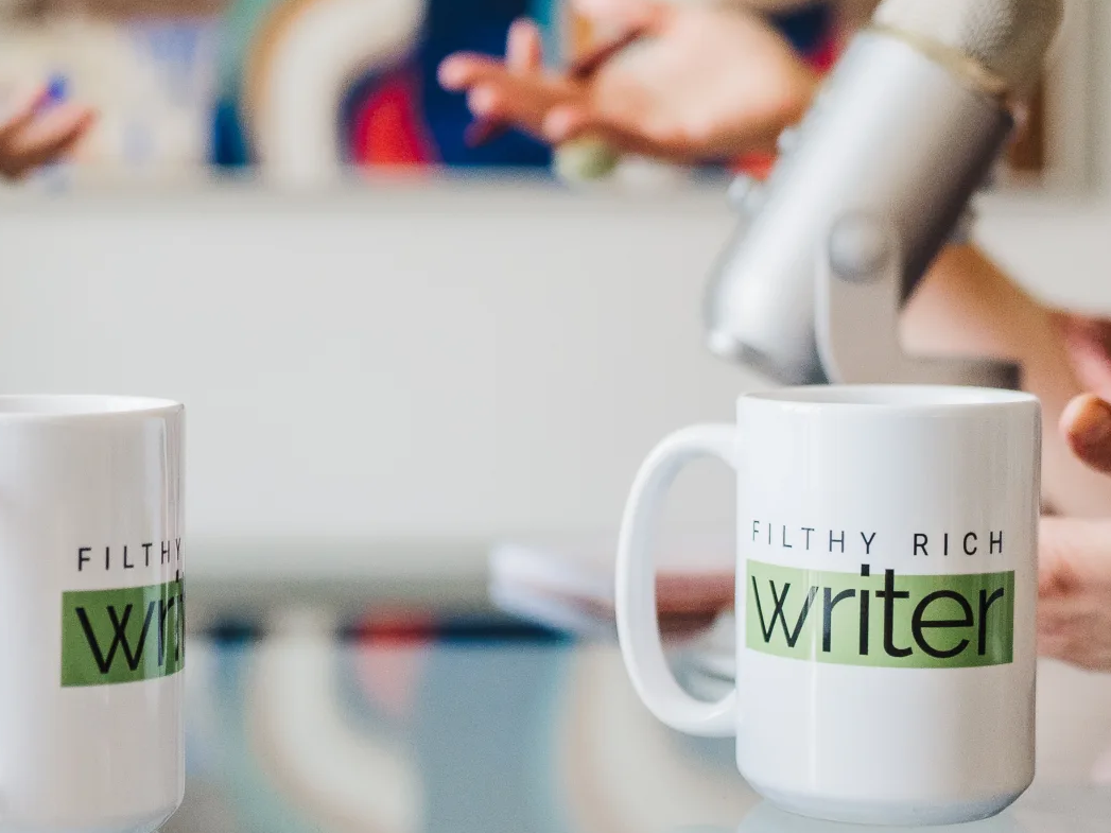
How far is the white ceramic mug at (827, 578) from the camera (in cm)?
67.1
